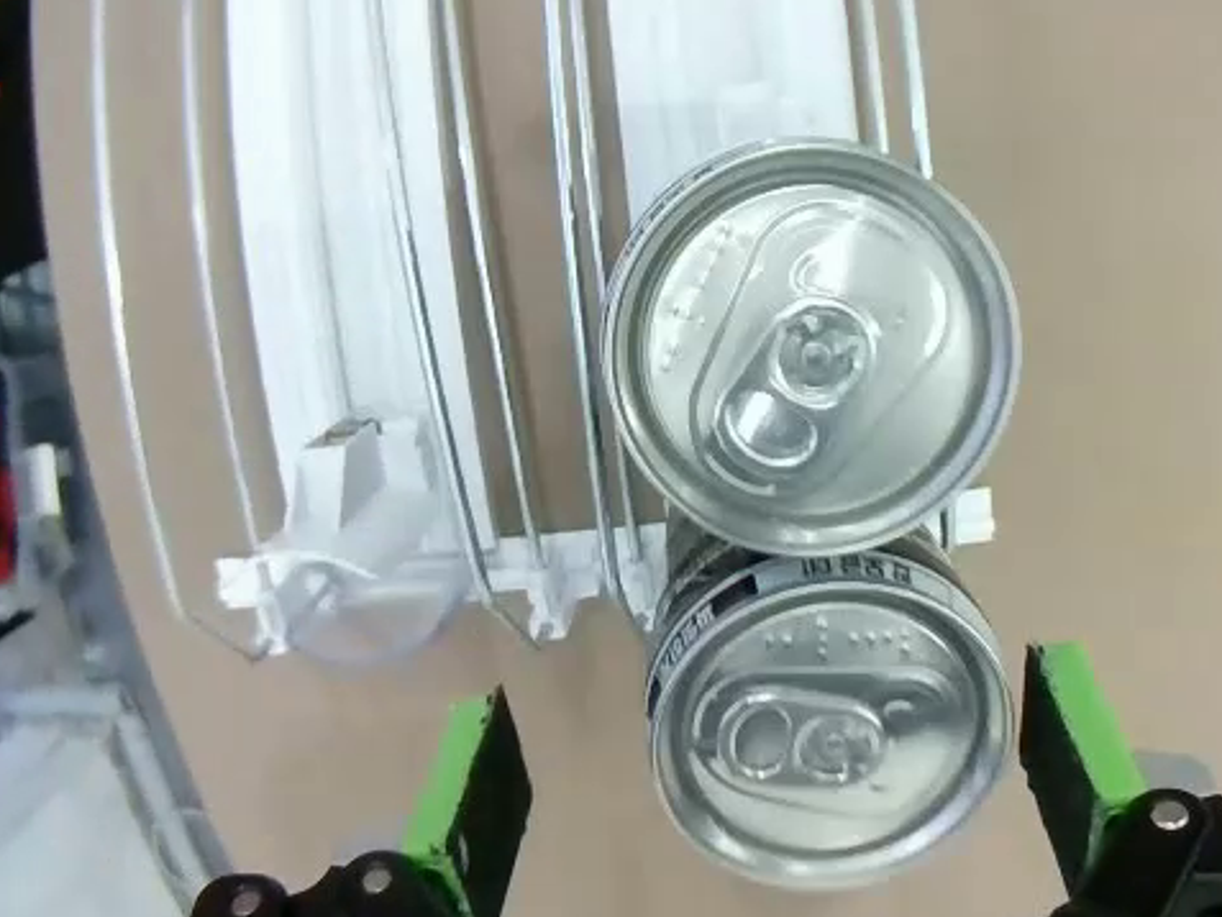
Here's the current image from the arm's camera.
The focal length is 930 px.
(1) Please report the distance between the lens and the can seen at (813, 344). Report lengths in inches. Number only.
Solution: 4.7
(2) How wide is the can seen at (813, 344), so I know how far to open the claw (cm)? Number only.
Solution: 5.5
